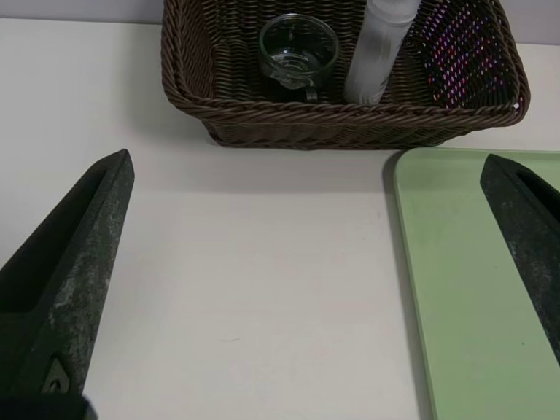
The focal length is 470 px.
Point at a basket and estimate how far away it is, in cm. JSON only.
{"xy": [458, 92], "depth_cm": 45.7}
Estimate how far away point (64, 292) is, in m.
0.081
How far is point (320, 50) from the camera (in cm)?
46.5
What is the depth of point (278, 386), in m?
0.345
